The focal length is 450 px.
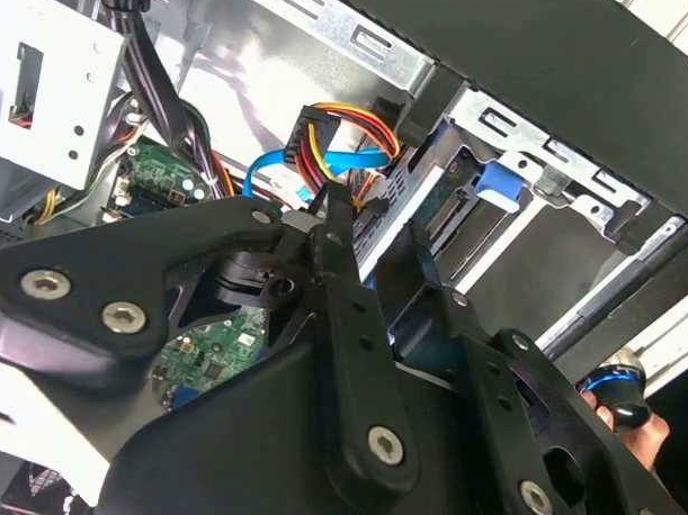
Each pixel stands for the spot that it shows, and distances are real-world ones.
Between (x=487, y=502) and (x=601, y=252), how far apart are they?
0.517 ft

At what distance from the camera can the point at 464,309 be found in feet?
0.384

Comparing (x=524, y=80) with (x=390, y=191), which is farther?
(x=390, y=191)

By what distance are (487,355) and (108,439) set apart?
0.072 metres

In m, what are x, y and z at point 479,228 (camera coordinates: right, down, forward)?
(0.055, -0.012, 0.181)

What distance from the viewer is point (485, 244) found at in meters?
0.185

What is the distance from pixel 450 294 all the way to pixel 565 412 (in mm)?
39

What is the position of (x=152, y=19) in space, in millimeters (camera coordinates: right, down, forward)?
(-98, -122, 223)

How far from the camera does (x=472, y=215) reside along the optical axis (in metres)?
0.176

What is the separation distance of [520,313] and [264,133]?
20.7cm

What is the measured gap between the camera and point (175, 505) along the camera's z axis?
0.168 feet

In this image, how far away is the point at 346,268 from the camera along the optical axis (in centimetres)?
10.6

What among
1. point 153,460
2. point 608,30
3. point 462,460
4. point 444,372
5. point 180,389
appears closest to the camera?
point 153,460

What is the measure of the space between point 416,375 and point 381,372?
17 millimetres

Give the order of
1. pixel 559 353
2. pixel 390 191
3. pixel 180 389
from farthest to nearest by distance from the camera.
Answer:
pixel 180 389, pixel 390 191, pixel 559 353

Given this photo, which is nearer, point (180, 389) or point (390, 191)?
point (390, 191)

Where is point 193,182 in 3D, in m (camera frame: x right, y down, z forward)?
(-0.108, -0.053, 0.316)

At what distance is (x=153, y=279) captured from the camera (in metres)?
0.075

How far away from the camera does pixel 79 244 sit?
7.3 centimetres

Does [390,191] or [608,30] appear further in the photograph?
[390,191]

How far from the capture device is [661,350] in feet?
1.406

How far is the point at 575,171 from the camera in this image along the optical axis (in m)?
0.150

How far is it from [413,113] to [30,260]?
11.1 centimetres
